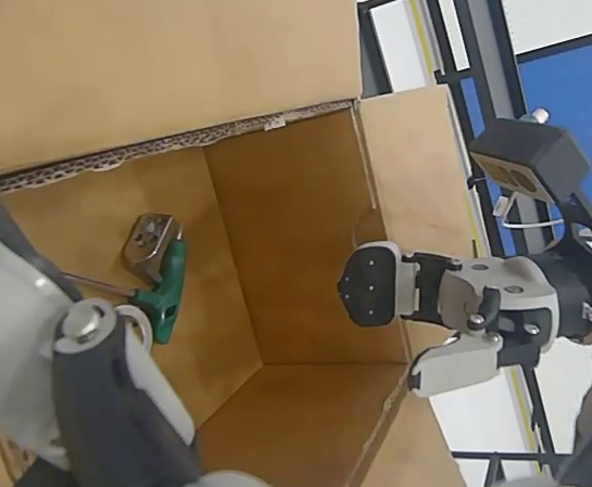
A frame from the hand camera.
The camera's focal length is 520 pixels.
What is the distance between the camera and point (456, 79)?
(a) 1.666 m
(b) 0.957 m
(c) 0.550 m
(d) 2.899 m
(d)
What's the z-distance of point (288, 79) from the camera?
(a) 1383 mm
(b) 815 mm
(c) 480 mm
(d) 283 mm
(d)
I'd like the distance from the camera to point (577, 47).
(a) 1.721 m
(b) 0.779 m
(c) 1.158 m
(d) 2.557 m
(d)
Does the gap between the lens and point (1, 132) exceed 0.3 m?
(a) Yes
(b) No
(b)
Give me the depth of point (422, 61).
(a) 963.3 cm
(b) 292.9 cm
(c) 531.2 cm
(b)
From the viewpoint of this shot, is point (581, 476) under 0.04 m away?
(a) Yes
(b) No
(b)
